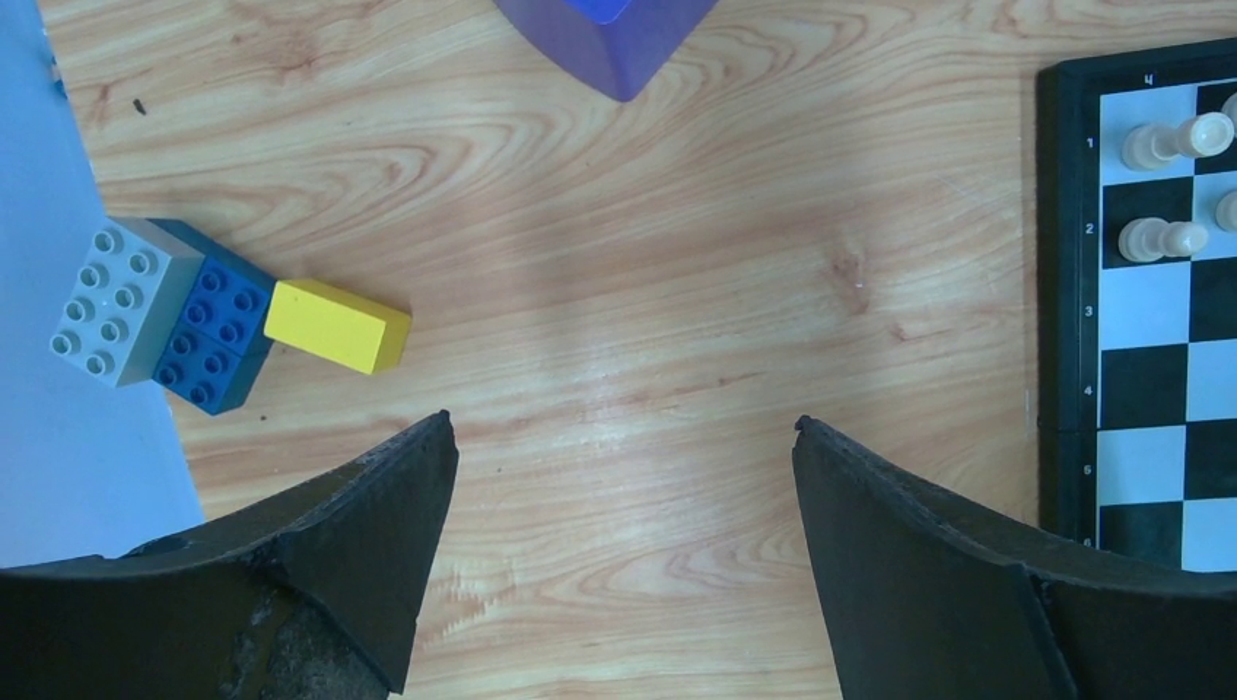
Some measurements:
> Teleop here, how wide is the smooth yellow rectangular block located at (328, 321) so I can set the jaws in centimeters? Digits only.
2.9
> What's the distance from my viewpoint to the board located at (1135, 320) in centimeters? Digits only.
24.2
